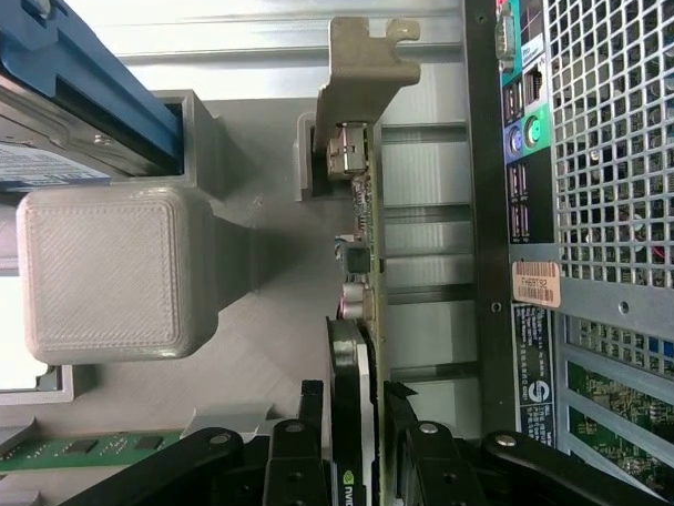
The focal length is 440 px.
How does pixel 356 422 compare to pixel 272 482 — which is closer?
pixel 272 482

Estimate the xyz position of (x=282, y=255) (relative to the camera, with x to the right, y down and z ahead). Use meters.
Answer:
(-0.026, 0.001, 0.210)

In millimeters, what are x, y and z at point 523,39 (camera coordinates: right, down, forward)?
(76, -87, 179)

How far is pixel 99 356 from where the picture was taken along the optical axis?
0.224 feet

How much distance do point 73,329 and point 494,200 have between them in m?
0.180

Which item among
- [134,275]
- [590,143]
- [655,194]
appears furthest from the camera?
[590,143]

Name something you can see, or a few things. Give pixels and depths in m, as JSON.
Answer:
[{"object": "grey tray post", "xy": [108, 272], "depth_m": 0.067}, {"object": "gpu", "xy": [371, 275], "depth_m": 0.136}, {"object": "silver end bracket", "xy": [363, 70], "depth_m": 0.090}]

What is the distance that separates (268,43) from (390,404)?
0.178 meters

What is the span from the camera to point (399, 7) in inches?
8.55

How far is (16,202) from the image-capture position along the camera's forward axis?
0.644 feet

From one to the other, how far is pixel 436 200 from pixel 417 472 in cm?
15.6

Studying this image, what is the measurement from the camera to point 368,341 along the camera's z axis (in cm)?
13.8

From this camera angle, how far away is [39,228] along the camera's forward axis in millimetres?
67

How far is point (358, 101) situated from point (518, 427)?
17.4 cm

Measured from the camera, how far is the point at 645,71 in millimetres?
118

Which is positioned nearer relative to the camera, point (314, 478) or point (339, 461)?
point (314, 478)

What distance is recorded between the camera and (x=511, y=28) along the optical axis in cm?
18.7

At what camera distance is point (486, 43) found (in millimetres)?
200
